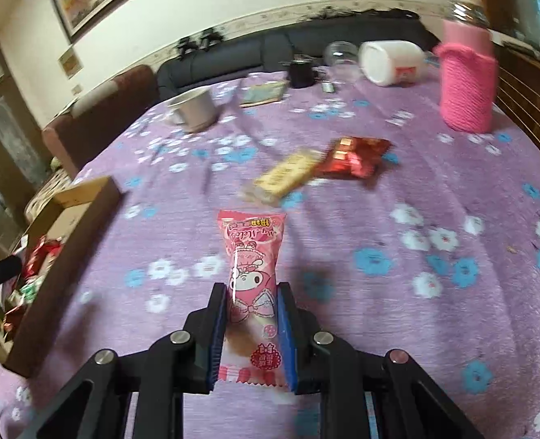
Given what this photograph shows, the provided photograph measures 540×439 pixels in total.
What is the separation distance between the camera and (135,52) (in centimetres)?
144.1

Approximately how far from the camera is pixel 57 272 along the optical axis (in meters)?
0.201

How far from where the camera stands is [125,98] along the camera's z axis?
133.5 centimetres

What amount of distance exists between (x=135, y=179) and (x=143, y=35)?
5.968 ft

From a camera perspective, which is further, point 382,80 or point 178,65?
point 178,65

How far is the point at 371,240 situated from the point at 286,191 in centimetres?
9.0

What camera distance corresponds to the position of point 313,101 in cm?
38.0

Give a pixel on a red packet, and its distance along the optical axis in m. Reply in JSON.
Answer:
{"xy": [354, 157], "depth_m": 0.203}

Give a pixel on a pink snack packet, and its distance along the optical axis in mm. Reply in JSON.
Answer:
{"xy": [252, 277], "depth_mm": 114}

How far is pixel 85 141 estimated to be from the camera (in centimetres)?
111.1

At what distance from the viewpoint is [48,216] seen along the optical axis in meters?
0.335

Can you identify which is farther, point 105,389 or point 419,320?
point 419,320

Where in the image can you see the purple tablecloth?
[456, 326]

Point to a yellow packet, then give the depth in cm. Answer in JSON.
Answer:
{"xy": [285, 175], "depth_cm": 23.9}

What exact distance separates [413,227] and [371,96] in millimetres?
277

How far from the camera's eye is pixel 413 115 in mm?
281

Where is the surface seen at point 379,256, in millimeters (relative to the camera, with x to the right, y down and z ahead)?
(77, 25, 163)

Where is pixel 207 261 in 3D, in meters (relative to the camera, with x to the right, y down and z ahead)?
(-0.051, 0.034, 0.199)

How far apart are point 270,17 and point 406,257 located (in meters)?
1.651

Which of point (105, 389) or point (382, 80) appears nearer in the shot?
point (105, 389)

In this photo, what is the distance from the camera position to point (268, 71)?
4.034ft
